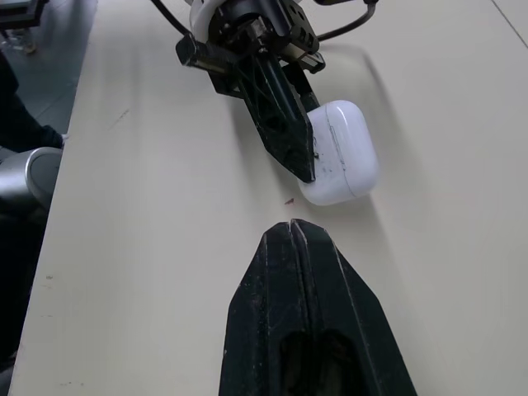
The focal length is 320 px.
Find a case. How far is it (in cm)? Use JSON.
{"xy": [343, 161], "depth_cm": 16.5}
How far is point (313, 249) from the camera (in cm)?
7.3
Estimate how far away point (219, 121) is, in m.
0.252
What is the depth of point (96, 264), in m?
0.209
